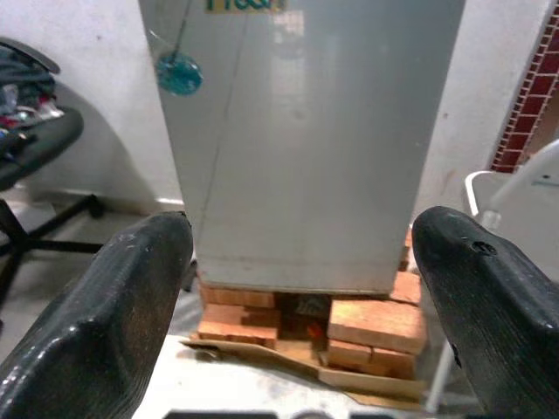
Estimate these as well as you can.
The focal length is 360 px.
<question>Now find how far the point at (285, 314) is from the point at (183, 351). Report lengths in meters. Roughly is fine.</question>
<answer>0.28 m</answer>
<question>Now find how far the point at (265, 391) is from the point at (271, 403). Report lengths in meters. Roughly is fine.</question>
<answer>0.03 m</answer>
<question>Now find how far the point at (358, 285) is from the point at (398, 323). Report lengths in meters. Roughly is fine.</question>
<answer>0.12 m</answer>
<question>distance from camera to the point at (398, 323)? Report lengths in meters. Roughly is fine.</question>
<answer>0.77 m</answer>
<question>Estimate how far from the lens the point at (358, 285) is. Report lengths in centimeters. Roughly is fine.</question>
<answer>79 cm</answer>
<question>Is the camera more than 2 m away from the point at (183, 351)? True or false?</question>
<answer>false</answer>
